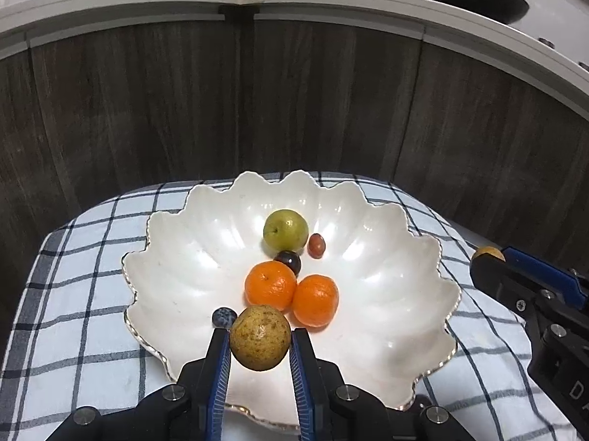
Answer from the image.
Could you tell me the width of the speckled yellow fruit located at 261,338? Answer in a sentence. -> A gripper closing on the speckled yellow fruit located at 261,338 needs an opening of about 2.4 cm.
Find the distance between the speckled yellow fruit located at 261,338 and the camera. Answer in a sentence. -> Along the camera's viewing axis, the speckled yellow fruit located at 261,338 is 10.9 cm out.
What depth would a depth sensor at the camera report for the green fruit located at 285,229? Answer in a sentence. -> The camera's distance to the green fruit located at 285,229 comes out to 29.9 cm.
